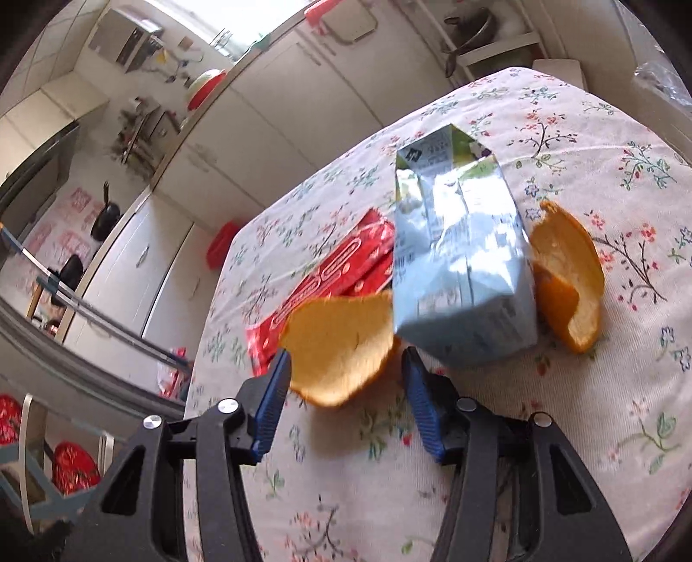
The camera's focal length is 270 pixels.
> the depth at pixel (290, 187) (mm)? A rough figure will do. Don't use digits.
One thousand two hundred forty-two millimetres
> As seen in the photo, which lies farther from the camera: pixel (536, 406) or pixel (533, 100)?
Pixel (533, 100)
> Tell me the distance from the viewpoint to pixel (378, 245). Measure in mm. A rough figure will do. Don't use digits.
One hundred seventy-one millimetres
> Which is further into the scene, pixel (139, 231) or pixel (400, 499)?
Pixel (139, 231)
> What's the straight distance from pixel (290, 187) over to pixel (533, 100) (mm)? A rough figure will do. Don't use digits.
One thousand two hundred thirty-six millimetres
> Pixel (518, 161) is how far from the camera (mm)? A rough figure will do. Don't use digits.
One hundred thirty millimetres
